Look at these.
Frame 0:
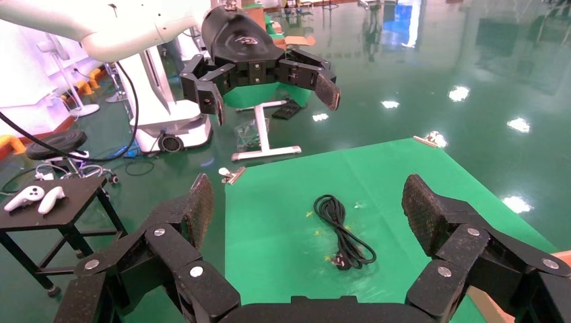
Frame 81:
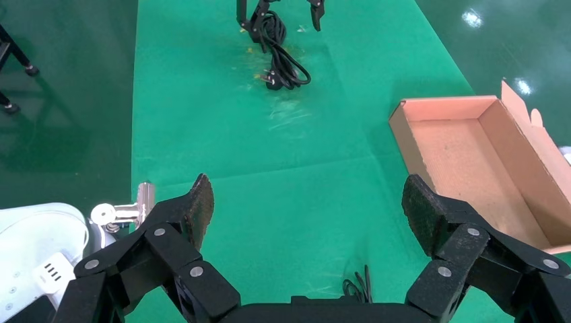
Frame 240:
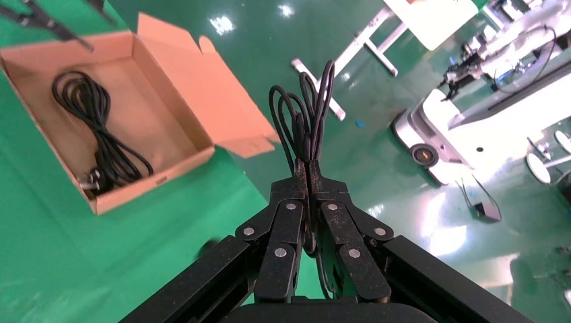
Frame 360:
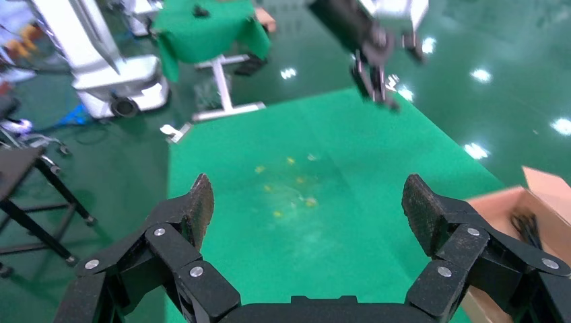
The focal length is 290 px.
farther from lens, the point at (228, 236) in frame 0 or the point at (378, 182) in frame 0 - the point at (378, 182) in frame 0
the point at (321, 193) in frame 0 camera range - 68.9 cm
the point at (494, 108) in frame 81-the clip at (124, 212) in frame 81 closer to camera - the clip at (124, 212) in frame 81
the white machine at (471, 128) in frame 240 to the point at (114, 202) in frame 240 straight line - 180.9 cm
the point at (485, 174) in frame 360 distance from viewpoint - 55.8 cm
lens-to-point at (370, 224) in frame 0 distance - 60.2 cm
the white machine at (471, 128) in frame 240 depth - 164.5 cm
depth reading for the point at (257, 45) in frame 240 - 174.3 cm
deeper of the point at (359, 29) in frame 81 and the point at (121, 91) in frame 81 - the point at (121, 91) in frame 81
